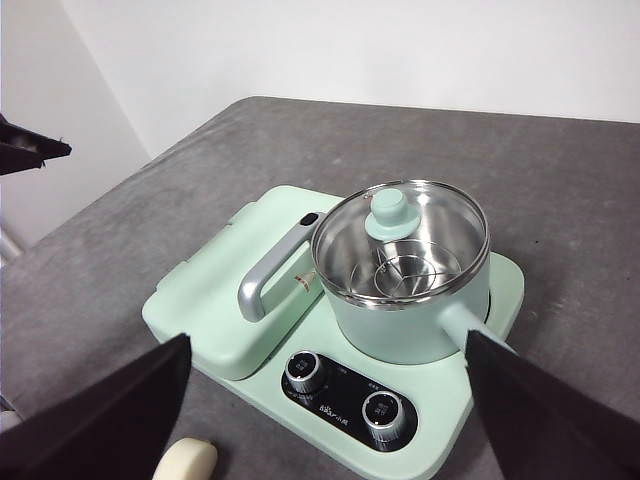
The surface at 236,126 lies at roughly 100.3 cm from the camera.
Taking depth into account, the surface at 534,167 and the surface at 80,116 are 134.6 cm apart.
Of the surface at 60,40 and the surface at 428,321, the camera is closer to the surface at 428,321.
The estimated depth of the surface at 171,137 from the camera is 146.5 cm.
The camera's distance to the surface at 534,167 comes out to 64.6 cm.
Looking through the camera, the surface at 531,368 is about 9.9 cm away.
